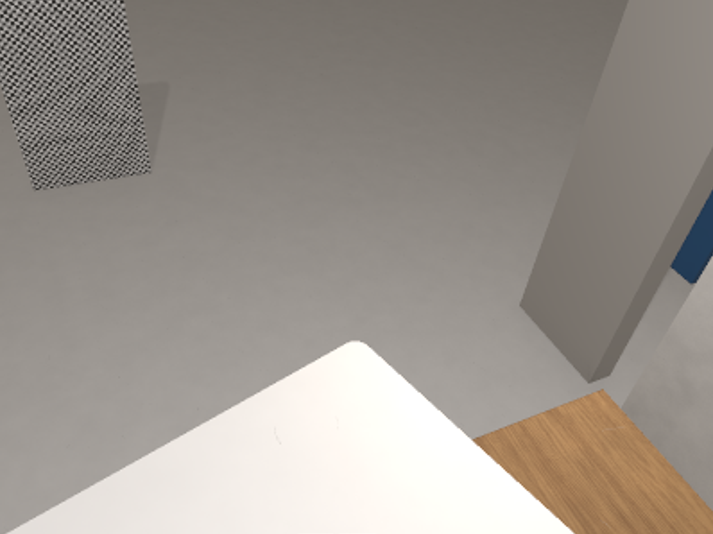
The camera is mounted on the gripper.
How far off is the surface at (640,232) from whoever took this picture in m?
Answer: ~1.37 m
Give me the range from the camera to the surface at (583,185). I need it in m.
Answer: ~1.50 m
What's the depth to the surface at (34,271) in m?
Answer: ~1.77 m
0.5 m: is the surface at (260,409) farther than that from the camera?
Answer: Yep
Compute the depth of the surface at (330,147) in camera coordinates. I need it in m.
Answer: ~2.40 m
